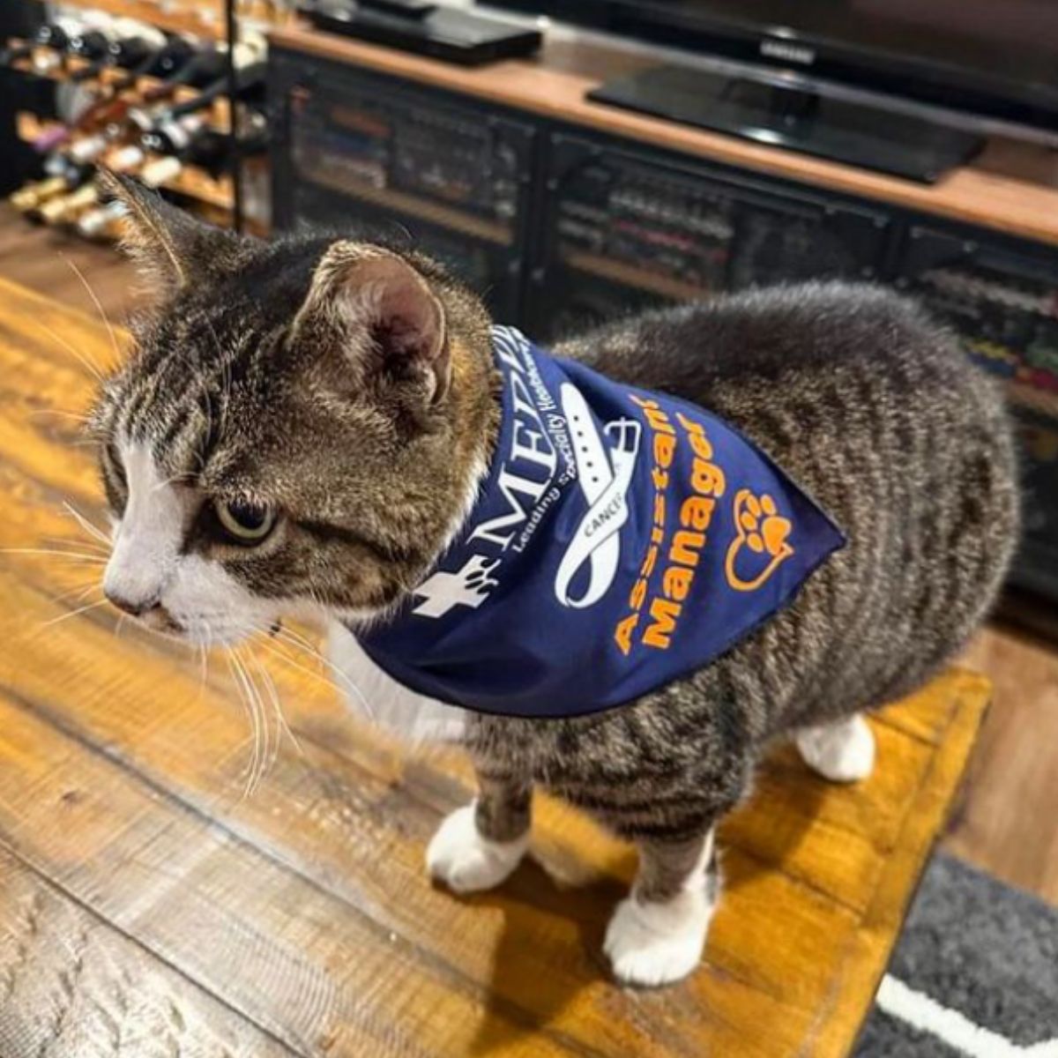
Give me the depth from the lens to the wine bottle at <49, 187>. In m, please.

2.38 meters.

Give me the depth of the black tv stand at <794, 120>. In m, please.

1.81 meters.

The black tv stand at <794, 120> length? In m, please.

0.38 meters.

